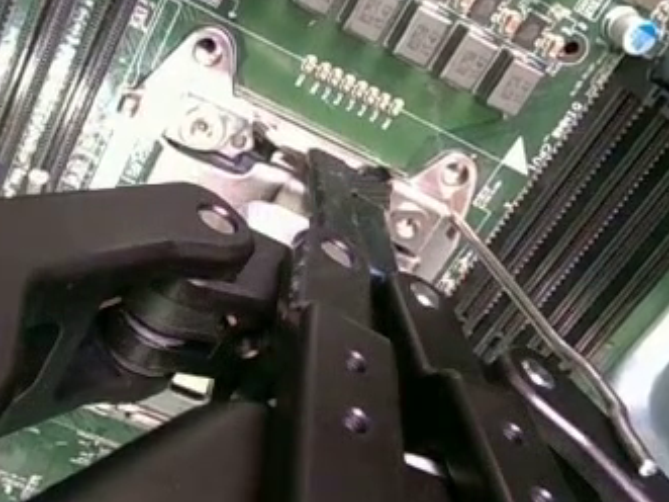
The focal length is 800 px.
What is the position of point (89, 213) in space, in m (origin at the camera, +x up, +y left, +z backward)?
(0.005, 0.031, -0.098)

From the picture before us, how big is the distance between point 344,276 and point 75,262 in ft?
0.144

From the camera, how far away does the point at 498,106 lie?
0.504 feet

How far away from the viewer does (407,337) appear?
0.116 metres

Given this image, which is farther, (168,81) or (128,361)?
(168,81)

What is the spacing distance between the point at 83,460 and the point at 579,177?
0.136 meters

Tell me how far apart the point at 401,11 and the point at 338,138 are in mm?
31

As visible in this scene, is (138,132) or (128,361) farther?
(138,132)

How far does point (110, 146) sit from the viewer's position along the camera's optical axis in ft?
0.515

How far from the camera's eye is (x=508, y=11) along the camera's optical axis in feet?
0.497

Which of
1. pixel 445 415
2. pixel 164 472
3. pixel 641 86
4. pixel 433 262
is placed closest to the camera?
pixel 164 472

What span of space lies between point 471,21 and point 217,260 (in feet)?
0.247

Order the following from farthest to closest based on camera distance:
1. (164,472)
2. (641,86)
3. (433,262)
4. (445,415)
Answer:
(433,262)
(641,86)
(445,415)
(164,472)

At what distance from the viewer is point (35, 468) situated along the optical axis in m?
0.199

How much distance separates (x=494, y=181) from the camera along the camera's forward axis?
16.9 cm

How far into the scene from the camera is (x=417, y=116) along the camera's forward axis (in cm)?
16.1

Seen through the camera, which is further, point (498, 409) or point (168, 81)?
point (168, 81)

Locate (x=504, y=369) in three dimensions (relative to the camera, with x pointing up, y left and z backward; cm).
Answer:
(-1.8, -2.5, -12.2)

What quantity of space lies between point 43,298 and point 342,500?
3.9 centimetres

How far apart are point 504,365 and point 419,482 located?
0.036m

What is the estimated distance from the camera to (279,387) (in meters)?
0.091

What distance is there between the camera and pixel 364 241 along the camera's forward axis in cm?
14.1

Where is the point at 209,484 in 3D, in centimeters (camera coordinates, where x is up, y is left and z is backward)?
(-2.2, 1.2, -7.4)
